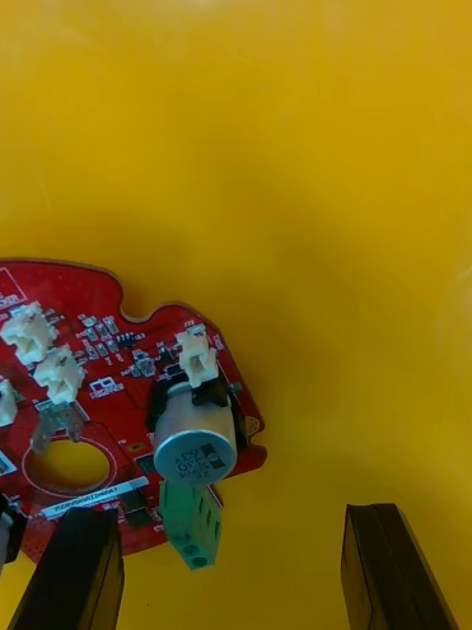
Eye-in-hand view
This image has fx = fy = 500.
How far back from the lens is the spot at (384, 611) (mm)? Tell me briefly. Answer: Somewhere near 79 millimetres.
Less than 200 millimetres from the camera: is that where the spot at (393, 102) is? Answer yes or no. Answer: yes
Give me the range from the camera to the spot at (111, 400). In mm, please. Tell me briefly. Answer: Looks like 108 millimetres.
